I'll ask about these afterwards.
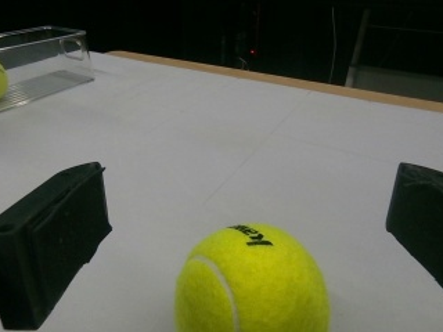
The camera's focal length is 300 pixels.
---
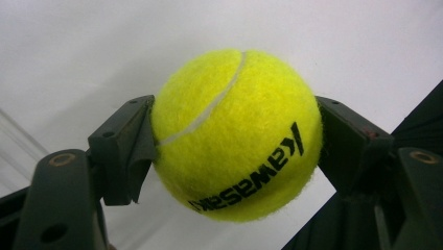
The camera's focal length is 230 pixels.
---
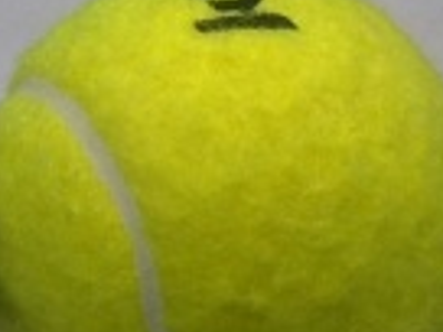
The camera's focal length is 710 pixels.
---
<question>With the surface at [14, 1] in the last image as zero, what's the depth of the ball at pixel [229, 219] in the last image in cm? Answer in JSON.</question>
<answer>{"value_cm": -32.0}</answer>
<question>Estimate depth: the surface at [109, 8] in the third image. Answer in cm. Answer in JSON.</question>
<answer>{"value_cm": 6.6}</answer>
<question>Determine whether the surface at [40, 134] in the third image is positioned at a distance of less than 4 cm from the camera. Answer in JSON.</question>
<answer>{"value": false}</answer>
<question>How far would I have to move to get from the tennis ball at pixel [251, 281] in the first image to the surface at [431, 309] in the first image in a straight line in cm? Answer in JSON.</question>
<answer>{"value_cm": 12.3}</answer>
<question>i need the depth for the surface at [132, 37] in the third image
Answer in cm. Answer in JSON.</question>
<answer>{"value_cm": 6.1}</answer>
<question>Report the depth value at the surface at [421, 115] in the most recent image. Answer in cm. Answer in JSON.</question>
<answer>{"value_cm": 6.3}</answer>
